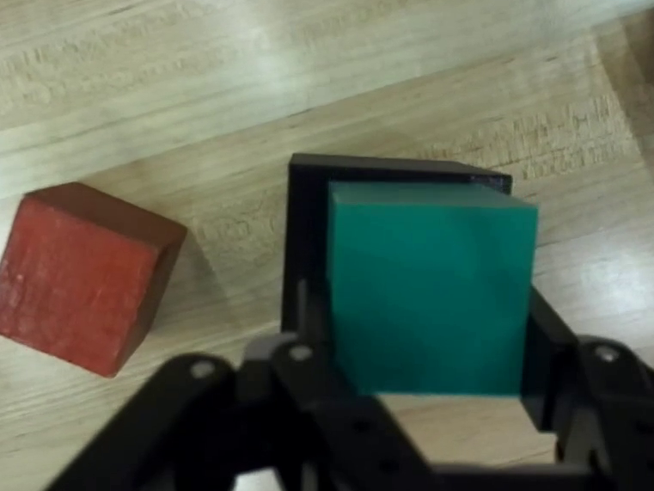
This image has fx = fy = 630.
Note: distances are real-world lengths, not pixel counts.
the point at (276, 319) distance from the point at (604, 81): 6.4 inches
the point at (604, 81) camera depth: 9.8 inches
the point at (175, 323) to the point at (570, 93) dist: 7.3 inches
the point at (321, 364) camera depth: 4.7 inches
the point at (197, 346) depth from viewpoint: 10.7 inches
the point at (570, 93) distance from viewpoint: 9.9 inches
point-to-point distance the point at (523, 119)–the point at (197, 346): 6.5 inches
